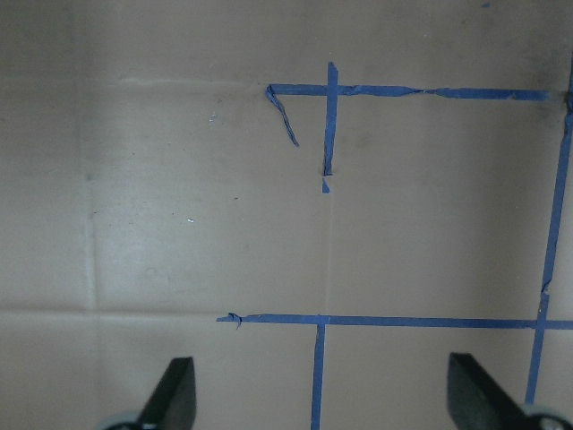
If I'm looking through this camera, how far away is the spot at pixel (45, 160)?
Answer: 421 millimeters.
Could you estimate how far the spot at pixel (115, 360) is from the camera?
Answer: 460 millimeters.
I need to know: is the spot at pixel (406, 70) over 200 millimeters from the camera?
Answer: Yep.
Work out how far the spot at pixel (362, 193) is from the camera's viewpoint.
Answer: 428 millimeters.
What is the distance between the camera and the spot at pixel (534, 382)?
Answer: 465 millimeters.
